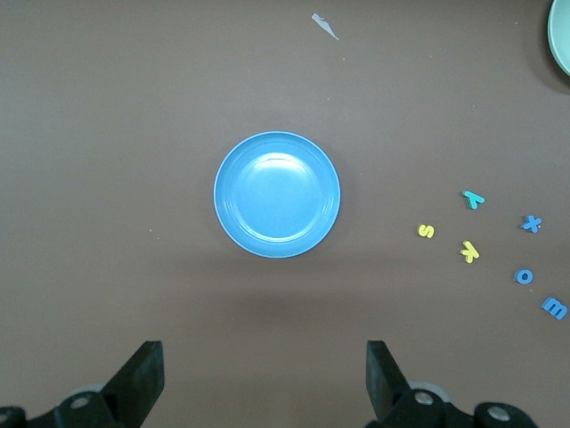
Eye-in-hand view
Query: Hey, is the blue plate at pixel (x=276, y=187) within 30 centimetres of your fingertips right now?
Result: nope
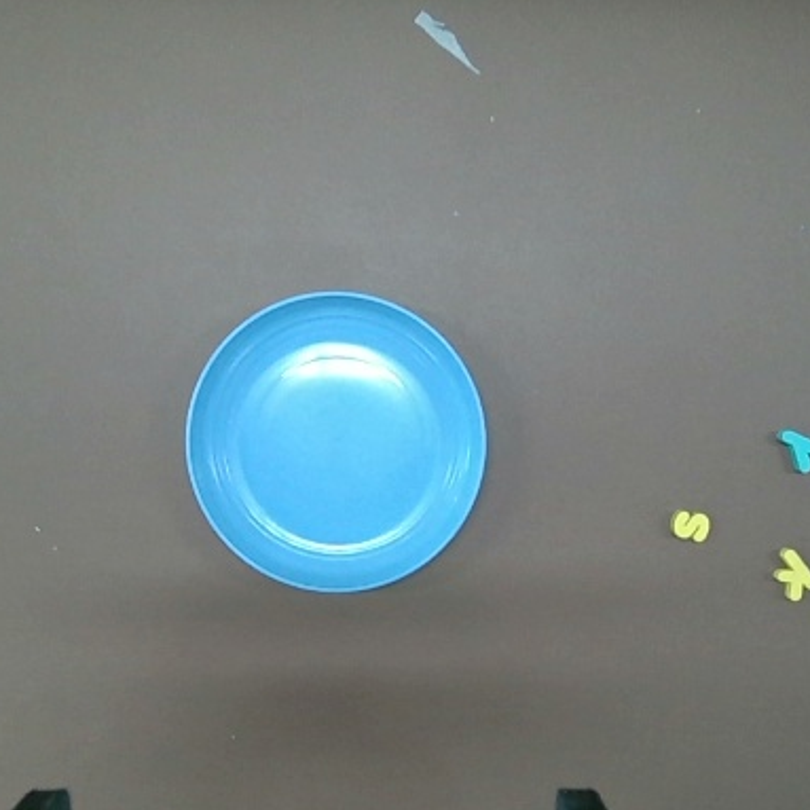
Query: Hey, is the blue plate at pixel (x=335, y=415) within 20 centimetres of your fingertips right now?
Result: nope
